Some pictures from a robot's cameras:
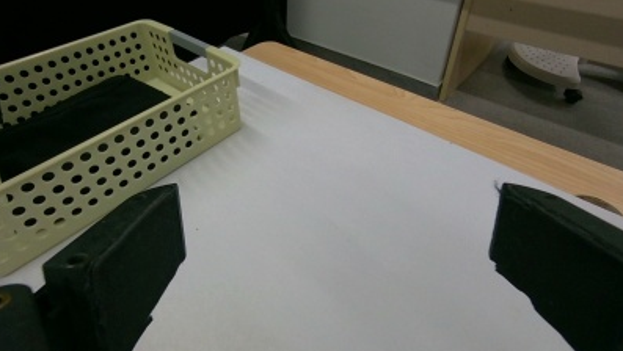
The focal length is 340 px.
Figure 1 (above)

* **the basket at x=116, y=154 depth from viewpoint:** 30 centimetres
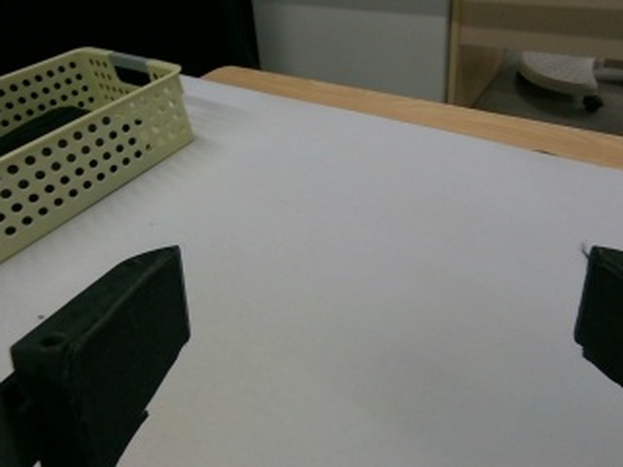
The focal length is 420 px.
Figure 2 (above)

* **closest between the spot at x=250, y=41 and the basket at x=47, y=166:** the basket at x=47, y=166
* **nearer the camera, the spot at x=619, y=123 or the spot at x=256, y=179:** the spot at x=256, y=179
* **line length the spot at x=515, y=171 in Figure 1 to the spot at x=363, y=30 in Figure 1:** 134 centimetres
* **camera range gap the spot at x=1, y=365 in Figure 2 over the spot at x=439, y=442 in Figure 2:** 9 centimetres
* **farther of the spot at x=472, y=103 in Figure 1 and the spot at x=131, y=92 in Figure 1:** the spot at x=472, y=103 in Figure 1
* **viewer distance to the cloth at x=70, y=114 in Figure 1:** 38 centimetres
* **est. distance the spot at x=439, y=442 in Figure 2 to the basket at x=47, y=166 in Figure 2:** 38 centimetres
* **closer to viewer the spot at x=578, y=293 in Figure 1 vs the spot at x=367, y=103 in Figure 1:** the spot at x=578, y=293 in Figure 1
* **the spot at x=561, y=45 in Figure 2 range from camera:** 120 centimetres
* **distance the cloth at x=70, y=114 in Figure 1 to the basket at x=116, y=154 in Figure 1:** 14 centimetres
